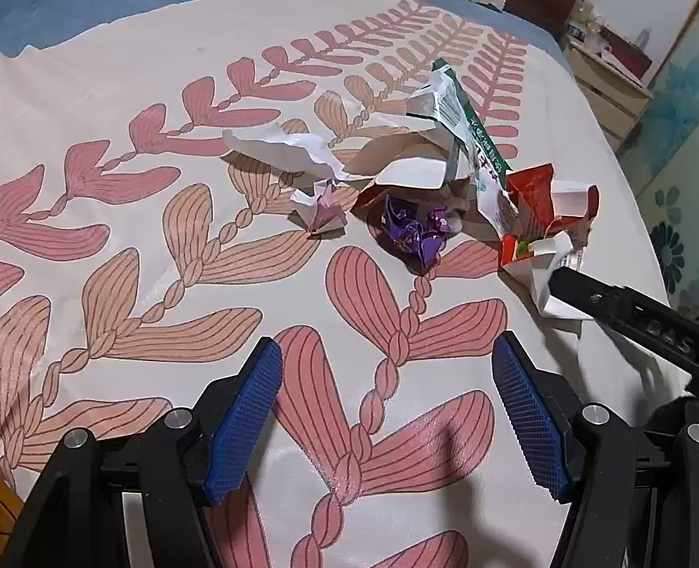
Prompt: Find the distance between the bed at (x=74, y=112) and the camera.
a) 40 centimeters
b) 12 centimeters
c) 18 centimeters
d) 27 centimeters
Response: d

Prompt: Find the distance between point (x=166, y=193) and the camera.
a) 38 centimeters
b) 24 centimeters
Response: b

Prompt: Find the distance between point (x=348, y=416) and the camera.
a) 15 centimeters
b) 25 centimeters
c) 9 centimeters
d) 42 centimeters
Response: a

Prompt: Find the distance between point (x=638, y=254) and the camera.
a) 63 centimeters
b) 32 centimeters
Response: b

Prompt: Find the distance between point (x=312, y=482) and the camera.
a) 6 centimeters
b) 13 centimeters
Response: b

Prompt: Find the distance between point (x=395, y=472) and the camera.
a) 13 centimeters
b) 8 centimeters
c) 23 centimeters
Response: a

